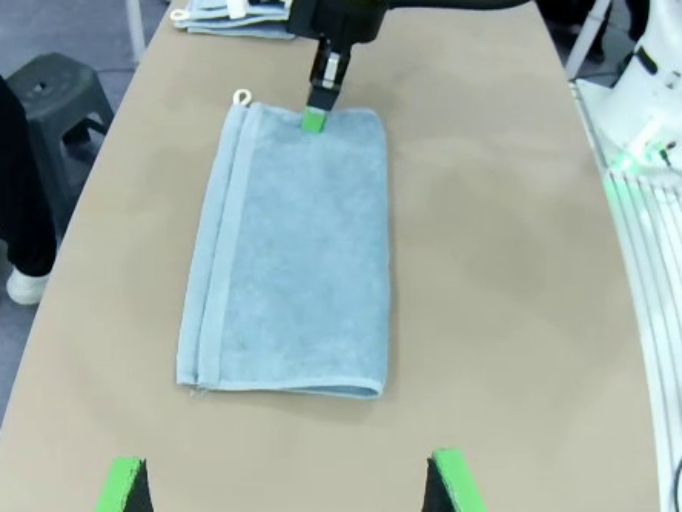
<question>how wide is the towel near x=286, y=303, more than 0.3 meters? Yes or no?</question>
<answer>No.</answer>
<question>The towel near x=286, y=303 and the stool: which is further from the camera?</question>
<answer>stool</answer>
